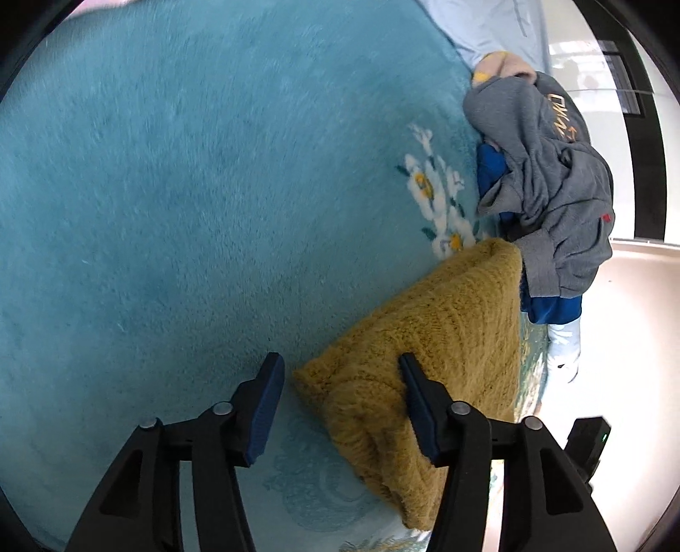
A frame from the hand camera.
Prompt: I'd like the distance from the camera to the spot at (310, 148).
Response: around 104mm

Prompt: Report the depth value at the spot at (140, 316).
Response: around 69mm

Prompt: Work out how far the spot at (359, 441) is from the camera's viewpoint.
Response: around 103mm

Prompt: Determine whether the spot at (202, 425) or the spot at (417, 344) is closer to the camera.
Response: the spot at (202, 425)

Prompt: distance camera the spot at (302, 258)
Response: around 107mm

Prompt: Tell me the distance between the camera and the spot at (437, 438).
Response: around 67mm

Prompt: Any idea how far the spot at (302, 258) is from the spot at (140, 316)?
Response: around 68mm

Prompt: Roughly how far is the spot at (310, 148) from the spot at (437, 438) in the actual scene?
Response: around 123mm

